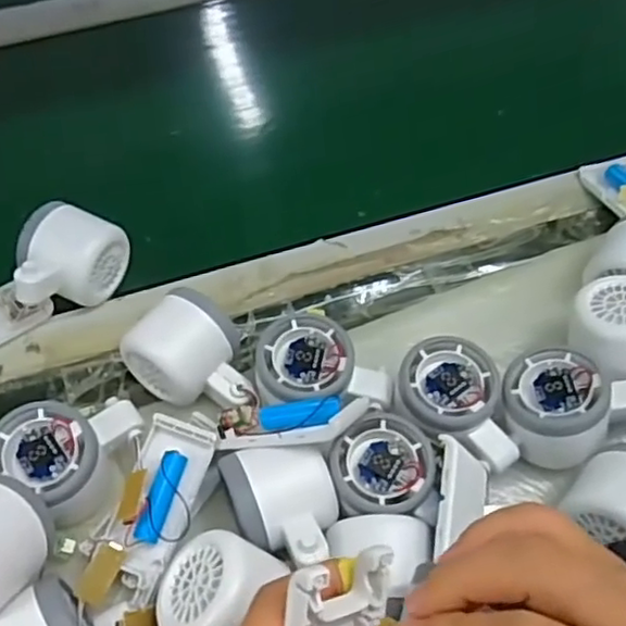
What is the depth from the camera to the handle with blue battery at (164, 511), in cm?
38.3
